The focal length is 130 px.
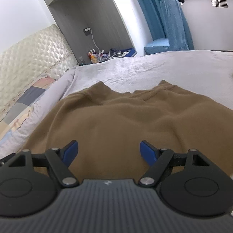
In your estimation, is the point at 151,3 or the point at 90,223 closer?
the point at 90,223

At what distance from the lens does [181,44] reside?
1.088m

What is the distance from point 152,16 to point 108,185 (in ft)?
6.396

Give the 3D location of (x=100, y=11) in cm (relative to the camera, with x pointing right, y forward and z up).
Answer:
(-14.9, 105.7, 108.7)

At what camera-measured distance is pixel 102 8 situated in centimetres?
102.3

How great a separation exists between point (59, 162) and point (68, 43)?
138.4 cm

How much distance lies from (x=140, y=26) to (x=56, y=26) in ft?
3.145

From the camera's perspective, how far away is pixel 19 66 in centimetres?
80.6

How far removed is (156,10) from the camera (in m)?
1.278

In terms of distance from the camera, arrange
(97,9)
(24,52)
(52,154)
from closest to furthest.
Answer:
(52,154)
(24,52)
(97,9)

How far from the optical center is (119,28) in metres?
1.124

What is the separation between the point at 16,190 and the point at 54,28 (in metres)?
1.411

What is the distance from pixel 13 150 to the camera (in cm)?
42.3

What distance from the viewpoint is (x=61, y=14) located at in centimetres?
101.0

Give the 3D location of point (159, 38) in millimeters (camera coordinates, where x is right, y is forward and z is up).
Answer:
(596, 1516, 1051)

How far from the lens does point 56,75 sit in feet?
3.486

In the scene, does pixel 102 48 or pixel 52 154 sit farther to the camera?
pixel 102 48
